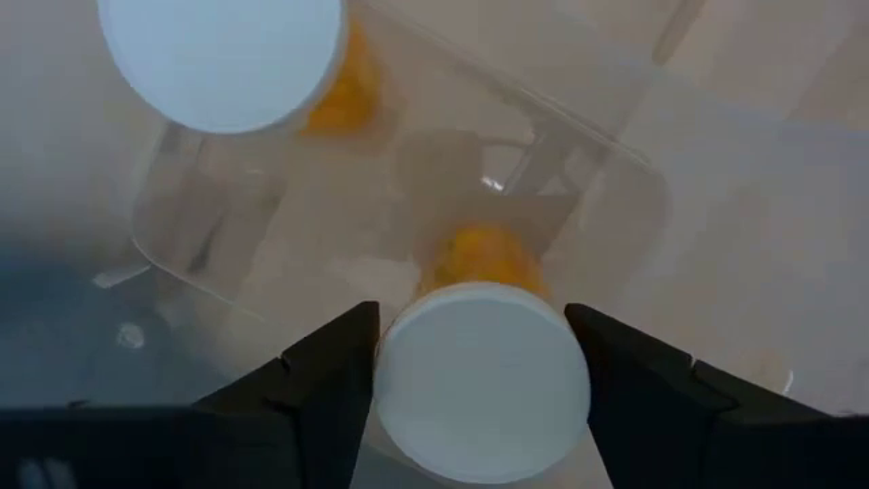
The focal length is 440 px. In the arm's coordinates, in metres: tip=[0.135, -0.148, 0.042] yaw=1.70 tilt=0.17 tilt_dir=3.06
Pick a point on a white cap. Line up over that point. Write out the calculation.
White cap: pixel (484, 389)
Where the gripper would land: (478, 325)
Gap right in the image ≈ -0.002 m
Gap up in the image ≈ -0.001 m
Image right, in the arm's axes = (cos(yaw), sin(yaw)) = (cos(1.70), sin(1.70)) = (-0.129, 0.992)
Image up, in the arm's axes = (-sin(yaw), cos(yaw)) = (-0.992, -0.129)
Move = gap right * image right + gap up * image up = -0.002 * (-0.129, 0.992) + (-0.001) * (-0.992, -0.129) = (0.001, -0.002) m
Target = tip + move = (0.135, -0.148) + (0.001, -0.002) = (0.136, -0.150) m
Distance to move = sqrt(0.001^2 + (-0.002)^2) = 0.002 m
Lined up before moving (within 0.02 m)? 0.002 < 0.02, so yes
